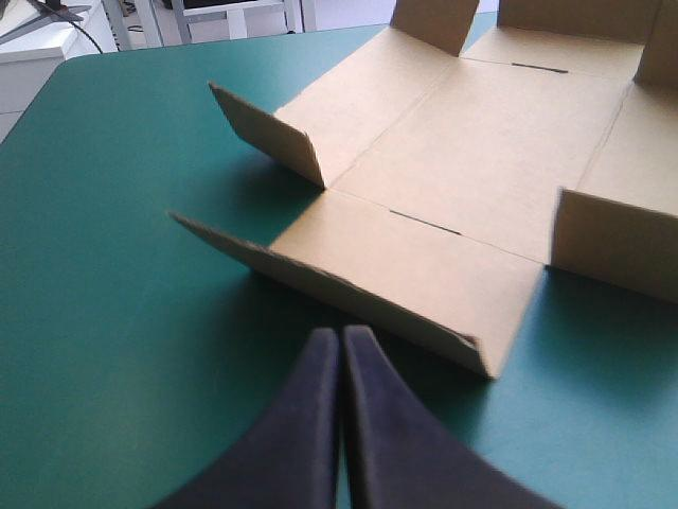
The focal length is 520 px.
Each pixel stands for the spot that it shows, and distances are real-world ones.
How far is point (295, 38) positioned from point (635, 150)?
438 mm

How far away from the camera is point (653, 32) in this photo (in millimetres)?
497

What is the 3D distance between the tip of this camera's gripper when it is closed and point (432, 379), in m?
0.20

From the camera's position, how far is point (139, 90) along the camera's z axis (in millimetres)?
619

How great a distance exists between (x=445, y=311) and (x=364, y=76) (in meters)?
0.33

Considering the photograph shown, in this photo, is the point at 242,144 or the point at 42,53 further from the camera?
the point at 42,53

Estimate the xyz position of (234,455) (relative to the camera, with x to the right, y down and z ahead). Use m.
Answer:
(-0.013, 0.030, 0.070)

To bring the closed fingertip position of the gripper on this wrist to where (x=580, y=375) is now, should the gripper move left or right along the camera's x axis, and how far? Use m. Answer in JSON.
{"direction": "right", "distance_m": 0.137}

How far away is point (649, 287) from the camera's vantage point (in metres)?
0.33

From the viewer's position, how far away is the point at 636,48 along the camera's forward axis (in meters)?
0.60

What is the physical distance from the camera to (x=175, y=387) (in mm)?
312

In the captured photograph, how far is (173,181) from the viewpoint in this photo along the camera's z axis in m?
0.47

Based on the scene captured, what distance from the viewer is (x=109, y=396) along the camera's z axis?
0.31 meters

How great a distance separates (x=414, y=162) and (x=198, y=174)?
0.644 feet

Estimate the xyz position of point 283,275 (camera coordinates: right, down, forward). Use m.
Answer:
(-0.033, 0.030, 0.334)

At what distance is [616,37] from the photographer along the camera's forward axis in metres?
0.61

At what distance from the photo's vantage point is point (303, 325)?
340 mm

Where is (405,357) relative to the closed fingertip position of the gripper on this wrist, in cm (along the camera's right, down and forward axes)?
(4.1, 4.6, 19.6)

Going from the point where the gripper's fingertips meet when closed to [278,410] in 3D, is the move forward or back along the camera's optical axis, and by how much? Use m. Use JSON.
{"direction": "back", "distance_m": 0.038}

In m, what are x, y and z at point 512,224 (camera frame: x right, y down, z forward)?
(0.134, -0.003, 0.398)

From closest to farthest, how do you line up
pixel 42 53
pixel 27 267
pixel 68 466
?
pixel 68 466 → pixel 27 267 → pixel 42 53

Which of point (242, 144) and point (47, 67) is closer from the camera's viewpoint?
point (242, 144)

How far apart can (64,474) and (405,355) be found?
196mm

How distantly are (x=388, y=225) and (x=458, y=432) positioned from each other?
6.71 inches

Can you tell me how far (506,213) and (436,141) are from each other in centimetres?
11.4

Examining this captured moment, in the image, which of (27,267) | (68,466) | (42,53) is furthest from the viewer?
(42,53)

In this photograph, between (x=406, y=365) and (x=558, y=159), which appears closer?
(x=406, y=365)
